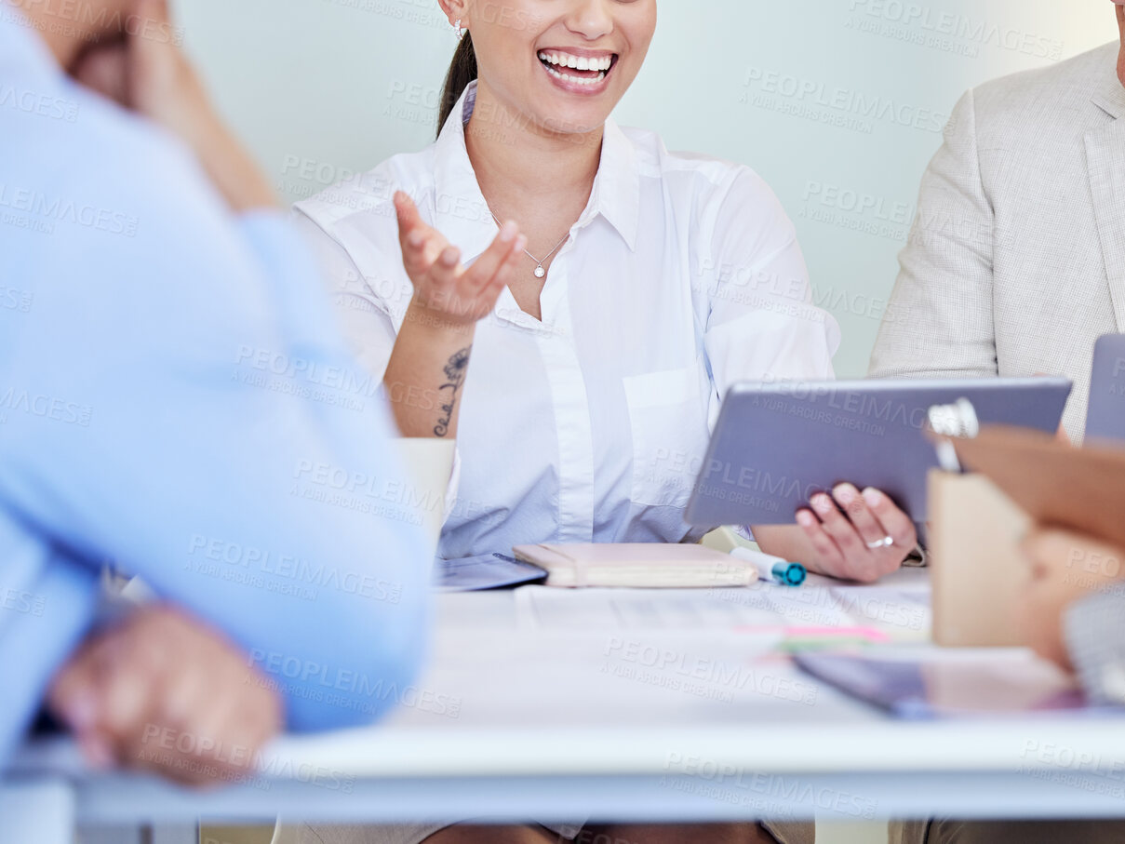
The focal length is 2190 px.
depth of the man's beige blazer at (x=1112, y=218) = 1.81 m.
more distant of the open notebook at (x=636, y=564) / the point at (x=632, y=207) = The point at (x=632, y=207).
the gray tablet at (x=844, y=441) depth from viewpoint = 1.40 m.
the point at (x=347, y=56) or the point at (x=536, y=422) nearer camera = The point at (x=536, y=422).
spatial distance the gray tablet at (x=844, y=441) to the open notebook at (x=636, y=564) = 0.16 m.
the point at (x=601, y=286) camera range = 1.75 m.
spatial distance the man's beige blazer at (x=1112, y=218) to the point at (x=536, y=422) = 0.51 m.
